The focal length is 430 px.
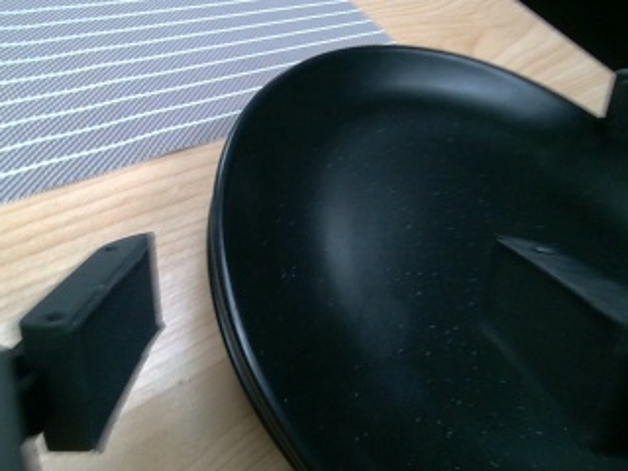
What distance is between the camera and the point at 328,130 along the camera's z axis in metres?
0.174

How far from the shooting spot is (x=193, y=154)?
0.187 meters

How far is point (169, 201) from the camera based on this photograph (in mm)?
170

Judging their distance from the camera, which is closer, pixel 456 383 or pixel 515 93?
pixel 456 383

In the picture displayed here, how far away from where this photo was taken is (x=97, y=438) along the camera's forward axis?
0.221 ft

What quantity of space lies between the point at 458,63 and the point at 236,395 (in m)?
0.175

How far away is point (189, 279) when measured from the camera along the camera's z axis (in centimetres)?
15.5

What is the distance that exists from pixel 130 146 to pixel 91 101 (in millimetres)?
32

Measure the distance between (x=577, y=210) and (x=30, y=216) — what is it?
0.756 feet

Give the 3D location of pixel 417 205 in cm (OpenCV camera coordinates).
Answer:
(4.2, -1.2, 17.8)

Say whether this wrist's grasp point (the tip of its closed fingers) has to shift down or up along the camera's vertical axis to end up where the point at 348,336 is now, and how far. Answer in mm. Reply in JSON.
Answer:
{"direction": "down", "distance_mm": 25}

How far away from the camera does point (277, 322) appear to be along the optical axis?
12.8cm

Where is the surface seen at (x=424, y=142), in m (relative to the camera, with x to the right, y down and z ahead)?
(0.049, -0.042, 0.194)

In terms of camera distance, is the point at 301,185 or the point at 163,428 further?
the point at 301,185

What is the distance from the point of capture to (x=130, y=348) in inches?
3.16

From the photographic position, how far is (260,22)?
260 millimetres

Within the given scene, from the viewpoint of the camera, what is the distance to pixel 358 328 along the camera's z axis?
142 mm

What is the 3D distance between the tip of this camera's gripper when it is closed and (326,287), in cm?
3.2

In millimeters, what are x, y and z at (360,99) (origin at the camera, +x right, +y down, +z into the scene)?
(19, -59, 185)

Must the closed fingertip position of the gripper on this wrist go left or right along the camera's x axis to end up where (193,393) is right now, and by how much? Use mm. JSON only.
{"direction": "left", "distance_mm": 41}

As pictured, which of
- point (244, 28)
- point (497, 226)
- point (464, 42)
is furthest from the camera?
point (464, 42)

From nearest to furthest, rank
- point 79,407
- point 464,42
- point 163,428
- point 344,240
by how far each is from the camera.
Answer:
point 79,407, point 163,428, point 344,240, point 464,42

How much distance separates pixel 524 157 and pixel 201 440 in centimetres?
18.5

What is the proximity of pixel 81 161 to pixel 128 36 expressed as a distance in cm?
9.0

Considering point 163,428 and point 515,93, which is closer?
point 163,428

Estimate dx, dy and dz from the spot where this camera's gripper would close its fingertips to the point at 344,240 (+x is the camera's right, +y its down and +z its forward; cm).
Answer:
(0.9, -0.6, 4.3)
